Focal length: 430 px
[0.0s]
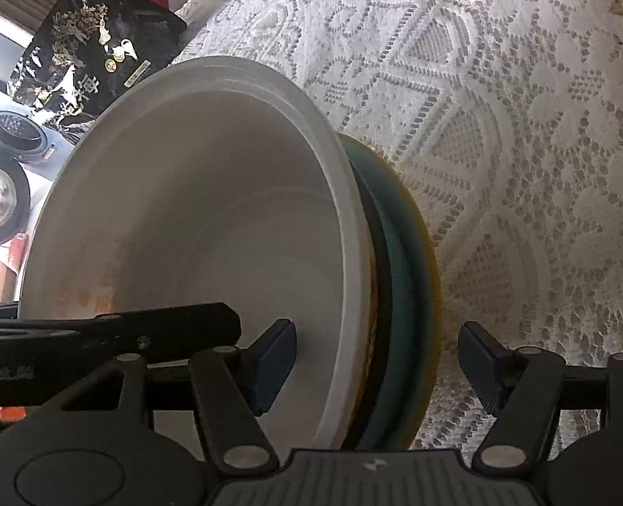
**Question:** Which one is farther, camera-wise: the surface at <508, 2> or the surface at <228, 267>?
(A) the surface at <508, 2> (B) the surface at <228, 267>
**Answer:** (A) the surface at <508, 2>

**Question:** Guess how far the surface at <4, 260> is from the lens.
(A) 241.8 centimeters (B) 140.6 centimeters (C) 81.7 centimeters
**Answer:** (A) 241.8 centimeters

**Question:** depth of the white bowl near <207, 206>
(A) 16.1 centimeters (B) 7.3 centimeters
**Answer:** (A) 16.1 centimeters

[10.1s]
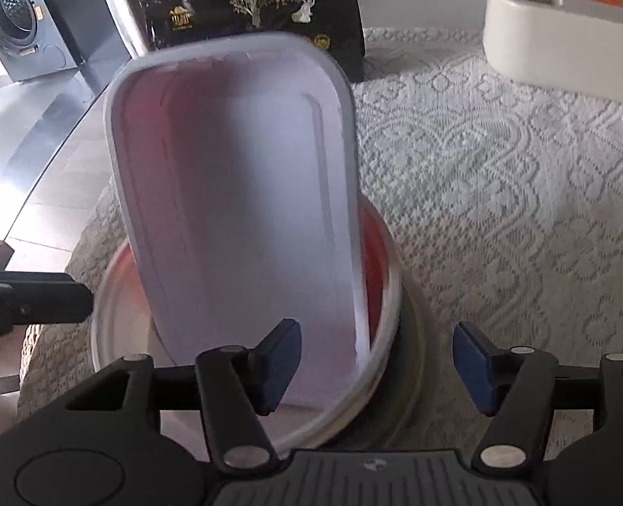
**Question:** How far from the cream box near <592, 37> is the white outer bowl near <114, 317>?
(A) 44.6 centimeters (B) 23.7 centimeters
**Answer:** (A) 44.6 centimeters

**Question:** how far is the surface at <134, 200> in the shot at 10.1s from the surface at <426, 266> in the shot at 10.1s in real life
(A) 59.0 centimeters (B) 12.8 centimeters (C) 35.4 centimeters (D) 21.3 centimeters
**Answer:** (D) 21.3 centimeters

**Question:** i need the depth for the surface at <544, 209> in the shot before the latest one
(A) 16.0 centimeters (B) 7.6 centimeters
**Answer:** (A) 16.0 centimeters

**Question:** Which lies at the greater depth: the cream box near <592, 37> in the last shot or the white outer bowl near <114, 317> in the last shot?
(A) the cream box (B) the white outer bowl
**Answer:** (A) the cream box

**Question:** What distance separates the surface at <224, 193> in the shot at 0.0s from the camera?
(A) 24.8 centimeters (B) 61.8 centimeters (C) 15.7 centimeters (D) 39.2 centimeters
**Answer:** (C) 15.7 centimeters

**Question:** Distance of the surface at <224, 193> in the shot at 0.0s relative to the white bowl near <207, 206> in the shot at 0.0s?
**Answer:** 0.9 centimeters.

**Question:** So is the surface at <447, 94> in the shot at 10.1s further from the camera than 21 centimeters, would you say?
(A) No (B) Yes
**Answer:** (B) Yes

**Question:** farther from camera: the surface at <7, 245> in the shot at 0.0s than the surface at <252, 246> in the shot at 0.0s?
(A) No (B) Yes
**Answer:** (B) Yes

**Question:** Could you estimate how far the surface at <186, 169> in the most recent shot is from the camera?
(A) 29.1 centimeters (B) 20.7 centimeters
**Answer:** (B) 20.7 centimeters

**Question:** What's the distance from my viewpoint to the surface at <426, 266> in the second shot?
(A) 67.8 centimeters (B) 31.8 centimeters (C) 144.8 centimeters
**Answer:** (B) 31.8 centimeters

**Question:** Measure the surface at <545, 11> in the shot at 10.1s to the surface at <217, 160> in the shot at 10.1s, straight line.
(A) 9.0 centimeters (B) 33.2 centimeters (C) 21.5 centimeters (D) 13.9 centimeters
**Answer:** (B) 33.2 centimeters

